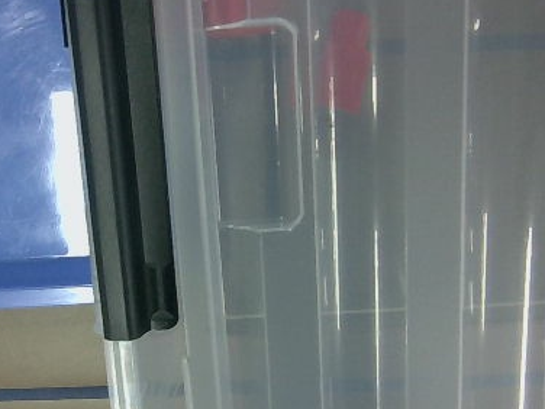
Ranking the point at (x=36, y=335) and the point at (x=144, y=392) by depth, the farther comes out as the point at (x=36, y=335).
The point at (x=170, y=211) has a depth from the camera of 30cm.
Along the camera's viewing axis, the point at (x=168, y=50) is 29cm out.
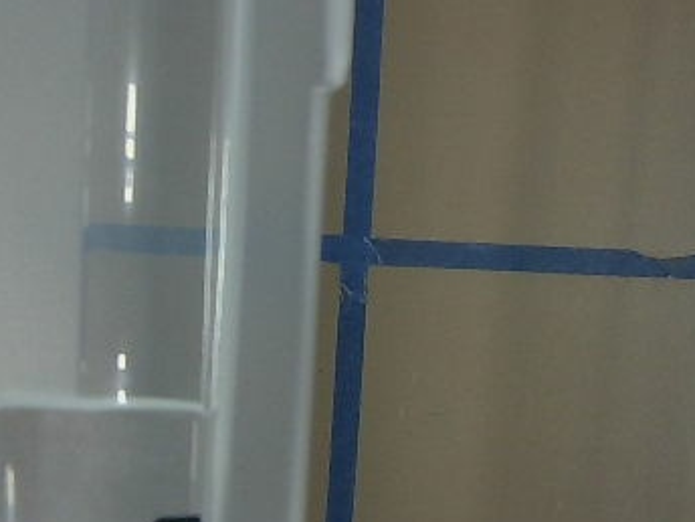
The point at (x=87, y=306) has a depth from the camera of 34cm.
Along the camera's viewing axis, the point at (x=41, y=320) is 34cm out.
